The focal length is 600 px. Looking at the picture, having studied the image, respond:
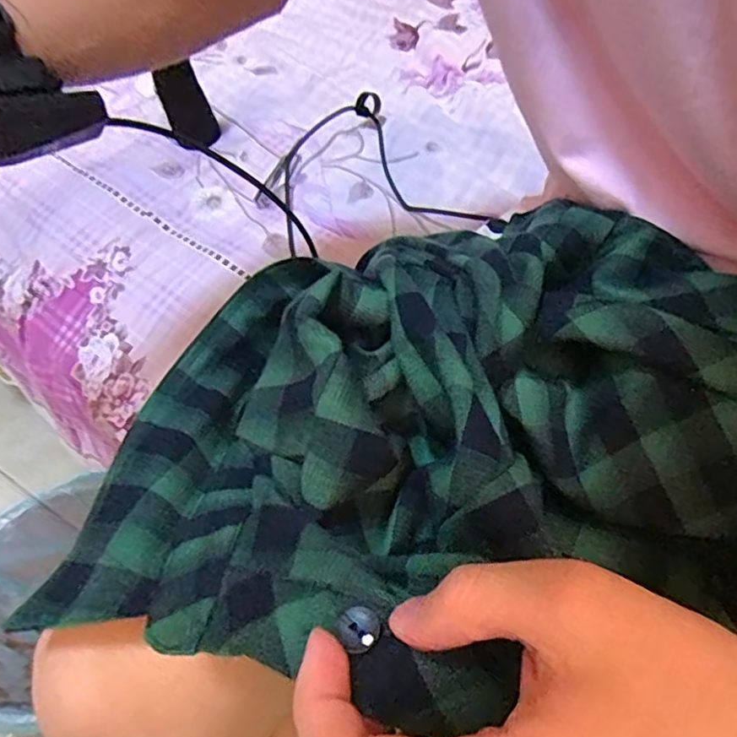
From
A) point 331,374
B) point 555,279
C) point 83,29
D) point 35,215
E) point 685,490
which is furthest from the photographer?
point 35,215

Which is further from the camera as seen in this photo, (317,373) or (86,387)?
(86,387)

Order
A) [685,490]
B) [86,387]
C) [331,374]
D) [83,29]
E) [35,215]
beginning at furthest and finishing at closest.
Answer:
[35,215]
[86,387]
[83,29]
[685,490]
[331,374]

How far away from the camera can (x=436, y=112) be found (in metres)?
0.75

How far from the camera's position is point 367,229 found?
64.5 cm

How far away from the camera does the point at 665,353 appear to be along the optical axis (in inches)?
10.76

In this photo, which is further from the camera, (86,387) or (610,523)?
(86,387)

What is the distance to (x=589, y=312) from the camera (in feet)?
0.94

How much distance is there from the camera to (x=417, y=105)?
75.8cm

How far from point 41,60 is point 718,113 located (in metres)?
0.36

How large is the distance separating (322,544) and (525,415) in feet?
0.41

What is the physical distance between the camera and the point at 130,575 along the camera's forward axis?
0.24 metres

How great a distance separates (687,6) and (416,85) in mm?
600

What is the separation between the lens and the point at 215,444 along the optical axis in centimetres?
31.3

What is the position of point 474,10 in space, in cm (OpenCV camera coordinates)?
(15.1, -49.5, 86.5)

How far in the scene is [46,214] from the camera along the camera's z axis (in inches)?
29.11

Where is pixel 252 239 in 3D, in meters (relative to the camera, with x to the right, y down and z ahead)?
(-0.120, -0.135, 0.670)

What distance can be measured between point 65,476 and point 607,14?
1.13 metres

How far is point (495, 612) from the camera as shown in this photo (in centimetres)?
15.4

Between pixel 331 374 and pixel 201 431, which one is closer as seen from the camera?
pixel 331 374

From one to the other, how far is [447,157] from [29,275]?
0.47m

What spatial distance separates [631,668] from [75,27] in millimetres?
426

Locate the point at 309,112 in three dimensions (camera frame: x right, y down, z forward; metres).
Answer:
(-0.069, -0.310, 0.775)
